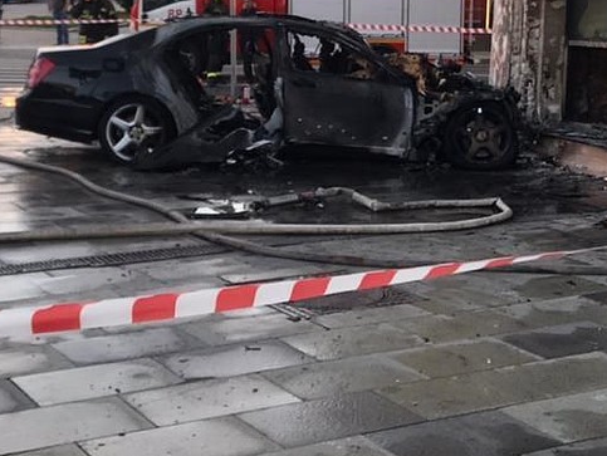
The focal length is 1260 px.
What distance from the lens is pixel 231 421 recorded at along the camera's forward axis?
16.1ft

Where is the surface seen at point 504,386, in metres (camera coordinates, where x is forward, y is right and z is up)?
(5.35, 0.85, -0.66)

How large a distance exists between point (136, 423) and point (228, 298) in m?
0.70

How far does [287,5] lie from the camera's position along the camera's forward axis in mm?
24947

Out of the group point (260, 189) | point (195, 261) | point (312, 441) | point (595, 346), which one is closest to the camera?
point (312, 441)

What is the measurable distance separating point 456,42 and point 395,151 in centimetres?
1565

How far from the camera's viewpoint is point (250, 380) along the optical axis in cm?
541

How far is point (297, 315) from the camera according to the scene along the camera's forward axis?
6420 millimetres

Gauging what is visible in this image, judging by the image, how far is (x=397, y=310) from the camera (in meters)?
6.53

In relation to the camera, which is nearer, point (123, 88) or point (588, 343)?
point (588, 343)

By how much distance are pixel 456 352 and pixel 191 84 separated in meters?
6.01

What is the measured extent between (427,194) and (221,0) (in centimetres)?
1400

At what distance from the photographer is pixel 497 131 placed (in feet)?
38.0

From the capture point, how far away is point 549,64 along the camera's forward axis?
12.0 metres

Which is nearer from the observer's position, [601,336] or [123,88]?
[601,336]

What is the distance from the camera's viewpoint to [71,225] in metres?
8.64

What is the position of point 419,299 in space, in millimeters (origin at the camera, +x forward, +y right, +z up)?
(6756, 617, -378)

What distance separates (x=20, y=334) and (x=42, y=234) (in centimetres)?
325

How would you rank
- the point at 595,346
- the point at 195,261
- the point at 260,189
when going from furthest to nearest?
the point at 260,189
the point at 195,261
the point at 595,346

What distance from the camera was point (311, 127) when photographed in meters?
11.0

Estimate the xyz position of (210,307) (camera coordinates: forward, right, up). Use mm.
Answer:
(5111, -371, -314)

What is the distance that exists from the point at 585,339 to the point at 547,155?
6.17 meters

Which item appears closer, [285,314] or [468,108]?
[285,314]
